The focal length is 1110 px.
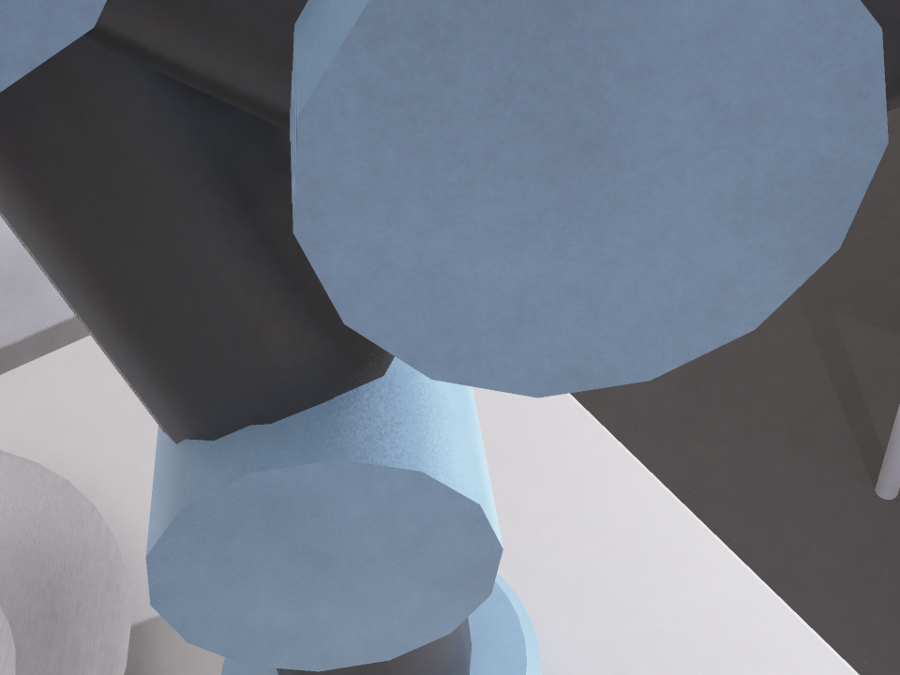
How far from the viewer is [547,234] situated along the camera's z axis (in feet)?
0.467

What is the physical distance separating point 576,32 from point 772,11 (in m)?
0.022

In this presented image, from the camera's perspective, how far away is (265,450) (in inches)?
8.36

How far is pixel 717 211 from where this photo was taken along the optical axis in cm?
14.3

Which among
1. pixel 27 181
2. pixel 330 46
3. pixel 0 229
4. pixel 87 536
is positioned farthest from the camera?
pixel 0 229

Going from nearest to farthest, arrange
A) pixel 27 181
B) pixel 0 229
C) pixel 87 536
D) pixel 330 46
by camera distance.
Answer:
pixel 330 46, pixel 27 181, pixel 87 536, pixel 0 229

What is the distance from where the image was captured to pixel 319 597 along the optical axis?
0.239 metres

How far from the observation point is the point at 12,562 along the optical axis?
1.335 feet

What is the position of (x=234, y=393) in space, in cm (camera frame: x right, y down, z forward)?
(-4.1, 1.1, 21.1)

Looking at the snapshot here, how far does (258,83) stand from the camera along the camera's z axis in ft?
0.497

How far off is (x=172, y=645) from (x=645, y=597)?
0.165 meters

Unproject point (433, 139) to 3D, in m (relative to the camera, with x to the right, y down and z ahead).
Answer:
(-0.002, -0.023, 0.130)

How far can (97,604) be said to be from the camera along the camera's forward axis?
38.0 centimetres

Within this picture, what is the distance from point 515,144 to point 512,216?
1.1cm

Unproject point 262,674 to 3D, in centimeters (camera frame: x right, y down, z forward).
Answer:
(-5.7, 10.2, 33.6)

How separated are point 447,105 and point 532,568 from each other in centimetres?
29.2

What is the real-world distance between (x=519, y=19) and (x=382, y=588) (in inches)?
5.90

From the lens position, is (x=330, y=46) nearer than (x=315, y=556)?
Yes

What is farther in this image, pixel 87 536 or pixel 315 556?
pixel 87 536

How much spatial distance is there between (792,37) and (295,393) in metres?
0.121

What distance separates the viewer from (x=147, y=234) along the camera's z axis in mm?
183

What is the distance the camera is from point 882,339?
65.15 inches

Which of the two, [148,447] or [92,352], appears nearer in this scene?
[148,447]
